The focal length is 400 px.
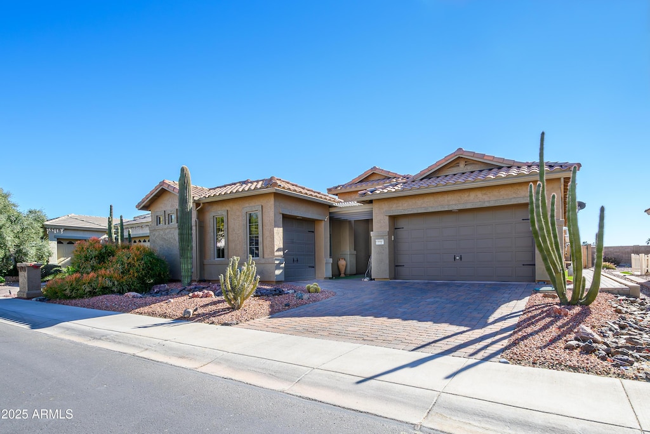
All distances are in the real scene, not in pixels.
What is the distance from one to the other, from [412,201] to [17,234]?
20636 millimetres

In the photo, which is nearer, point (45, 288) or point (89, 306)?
point (89, 306)

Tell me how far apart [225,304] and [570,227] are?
805 centimetres

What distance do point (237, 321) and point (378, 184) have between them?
1503cm

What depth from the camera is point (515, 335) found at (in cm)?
651

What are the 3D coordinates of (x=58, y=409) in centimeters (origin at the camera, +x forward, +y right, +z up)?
(438, -289, -209)

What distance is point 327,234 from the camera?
1756 centimetres

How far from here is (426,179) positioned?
15.3 meters

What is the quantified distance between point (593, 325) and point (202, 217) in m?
13.8

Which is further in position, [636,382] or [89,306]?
[89,306]

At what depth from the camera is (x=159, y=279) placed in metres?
15.3

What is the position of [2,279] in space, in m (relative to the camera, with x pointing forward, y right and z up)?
(20.36, -16.33, -3.15)

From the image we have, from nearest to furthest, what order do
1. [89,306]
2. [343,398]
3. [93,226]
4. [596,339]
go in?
[343,398]
[596,339]
[89,306]
[93,226]

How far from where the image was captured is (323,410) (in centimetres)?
428

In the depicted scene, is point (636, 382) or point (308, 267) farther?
point (308, 267)

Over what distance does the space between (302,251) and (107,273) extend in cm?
698

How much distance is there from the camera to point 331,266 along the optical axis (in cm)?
1770

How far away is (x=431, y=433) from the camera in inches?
145

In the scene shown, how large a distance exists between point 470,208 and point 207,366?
10.3 meters

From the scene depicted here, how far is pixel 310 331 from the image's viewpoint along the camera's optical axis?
7543 mm

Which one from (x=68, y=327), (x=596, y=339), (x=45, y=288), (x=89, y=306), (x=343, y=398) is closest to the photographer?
(x=343, y=398)

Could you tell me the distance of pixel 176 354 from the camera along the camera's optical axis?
6574mm

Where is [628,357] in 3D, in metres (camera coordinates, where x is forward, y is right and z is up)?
(5.30, 3.99, -1.85)
